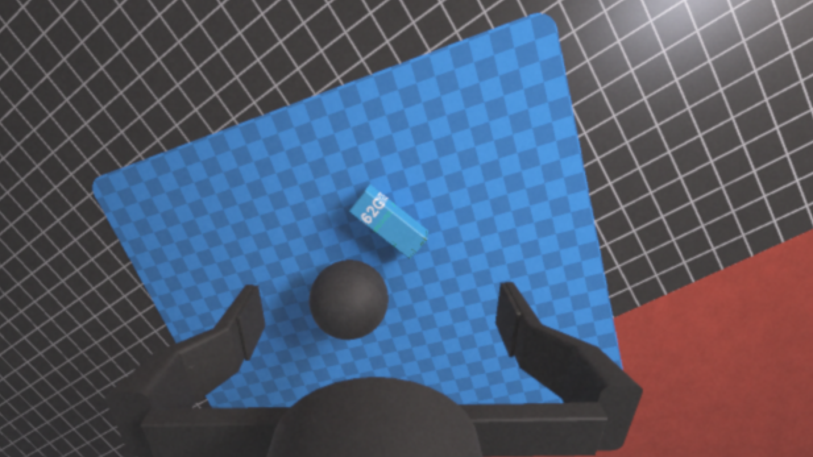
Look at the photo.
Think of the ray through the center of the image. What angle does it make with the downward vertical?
18°

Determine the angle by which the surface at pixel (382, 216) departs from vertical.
89°

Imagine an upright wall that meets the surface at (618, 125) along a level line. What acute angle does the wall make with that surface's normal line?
0°

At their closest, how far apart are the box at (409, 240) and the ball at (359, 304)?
2.2 centimeters

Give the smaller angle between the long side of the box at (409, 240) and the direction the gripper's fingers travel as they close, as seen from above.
39°

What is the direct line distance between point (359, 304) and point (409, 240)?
5.5 centimeters

